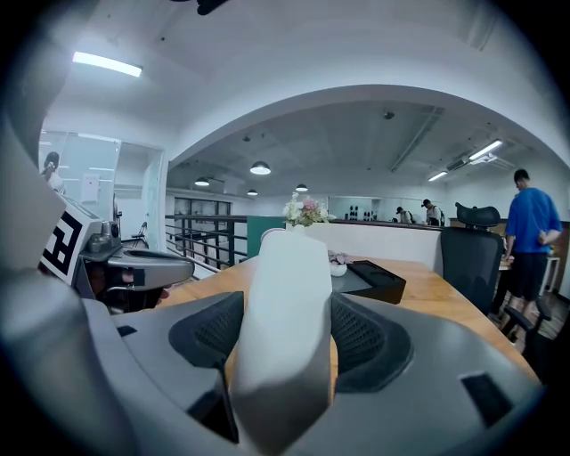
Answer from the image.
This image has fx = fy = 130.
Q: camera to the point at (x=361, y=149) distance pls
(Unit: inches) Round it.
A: about 137 in
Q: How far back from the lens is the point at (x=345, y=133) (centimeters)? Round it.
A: about 293 cm
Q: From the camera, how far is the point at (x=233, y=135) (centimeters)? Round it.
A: about 310 cm
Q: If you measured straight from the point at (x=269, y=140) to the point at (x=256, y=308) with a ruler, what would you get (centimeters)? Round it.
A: about 416 cm
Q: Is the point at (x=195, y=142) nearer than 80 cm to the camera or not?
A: no
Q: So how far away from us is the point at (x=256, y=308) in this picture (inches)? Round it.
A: about 3 in
